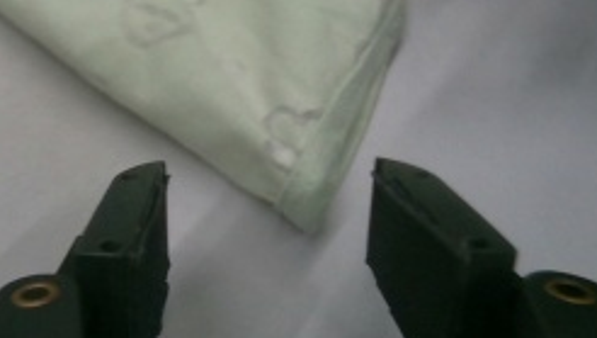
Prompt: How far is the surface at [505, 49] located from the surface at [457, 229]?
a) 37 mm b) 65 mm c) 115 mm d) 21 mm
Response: c

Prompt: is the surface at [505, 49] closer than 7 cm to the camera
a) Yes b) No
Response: b

